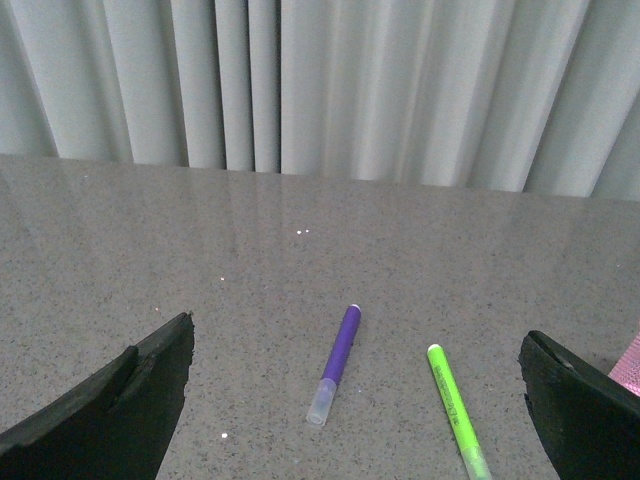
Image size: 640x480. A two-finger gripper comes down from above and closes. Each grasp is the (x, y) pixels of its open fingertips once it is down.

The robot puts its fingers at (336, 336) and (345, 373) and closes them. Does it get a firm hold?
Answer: No

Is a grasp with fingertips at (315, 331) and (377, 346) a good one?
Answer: Yes

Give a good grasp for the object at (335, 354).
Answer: [[323, 344], [361, 355]]

